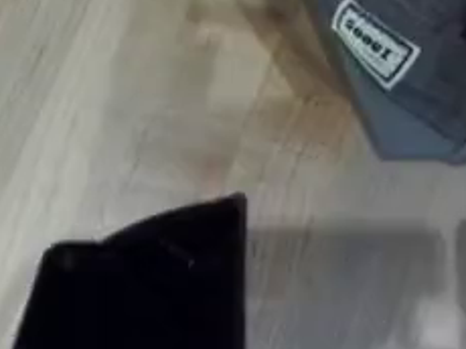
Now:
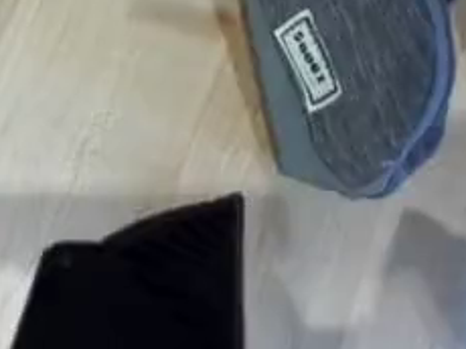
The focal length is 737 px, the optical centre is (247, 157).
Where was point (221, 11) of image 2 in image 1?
[273, 8]
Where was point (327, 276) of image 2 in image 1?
[376, 262]
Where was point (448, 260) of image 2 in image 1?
out of view
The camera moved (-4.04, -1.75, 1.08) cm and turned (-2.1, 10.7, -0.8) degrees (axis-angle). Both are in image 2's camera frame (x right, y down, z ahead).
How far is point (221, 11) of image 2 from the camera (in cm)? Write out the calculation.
Same point in image 1: (273, 8)
Lens distortion: small
With the camera's turn undone = (273, 8) rotated by (2.1, -10.7, 0.8) degrees = (136, -23)
Parallax in x = 136 − 221 = -85 px
Pixels from centre = 136 − 247 = -111 px
Depth = (focal length × move right − pixels from centre × move ahead) ÷ parallax = (737 × (-4.04) − (-111) × 1.08) ÷ (-85) = (-2977.48 − (-119.88)) ÷ (-85) = -2857.6 ÷ (-85) = 33.6 cm
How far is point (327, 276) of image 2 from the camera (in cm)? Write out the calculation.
Same point in image 1: (376, 262)
Lens distortion: small
With the camera's turn undone = (376, 262) rotated by (2.1, -10.7, 0.8) degrees = (236, 234)
Parallax in x = 236 − 327 = -91 px
Pixels from centre = 236 − 247 = -11 px
Depth = (focal length × move right − pixels from centre × move ahead) ÷ parallax = (737 × (-4.04) − (-11) × 1.08) ÷ (-91) = (-2977.48 − (-11.88)) ÷ (-91) = -2965.6 ÷ (-91) = 32.6 cm
